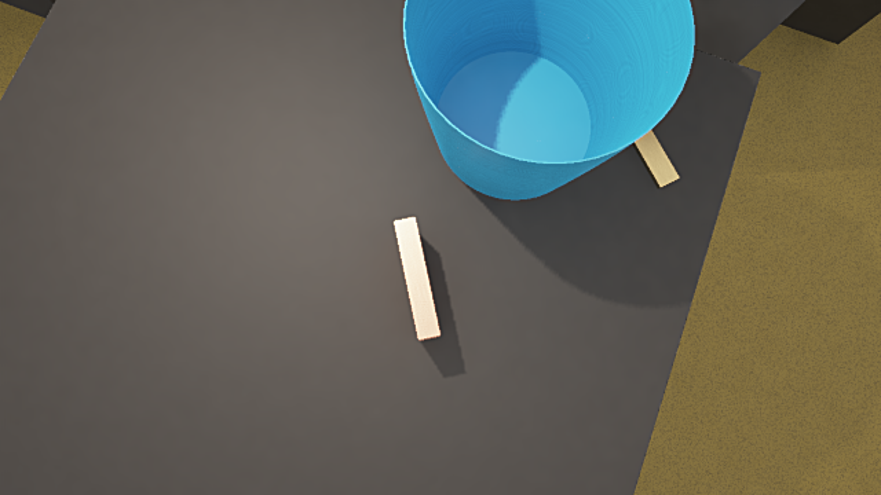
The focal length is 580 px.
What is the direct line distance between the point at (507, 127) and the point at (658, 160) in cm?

19.4

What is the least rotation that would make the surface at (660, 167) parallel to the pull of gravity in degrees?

89

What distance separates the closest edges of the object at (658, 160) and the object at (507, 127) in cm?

4.4

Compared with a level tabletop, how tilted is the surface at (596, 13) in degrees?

82

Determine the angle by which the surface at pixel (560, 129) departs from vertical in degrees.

90

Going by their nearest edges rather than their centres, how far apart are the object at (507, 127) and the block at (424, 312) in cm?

7.4

